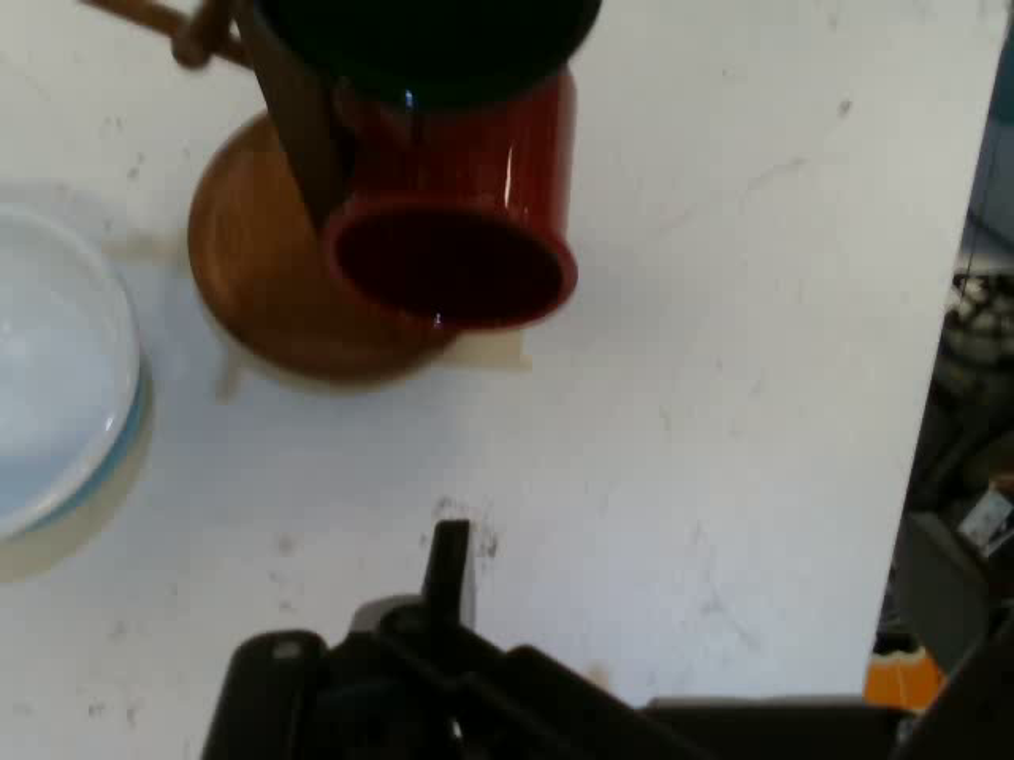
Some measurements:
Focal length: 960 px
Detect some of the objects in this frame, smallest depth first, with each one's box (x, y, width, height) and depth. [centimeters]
- red mug: [322, 68, 255, 263], 33.4 cm
- white and blue bowl: [0, 206, 143, 332], 44.2 cm

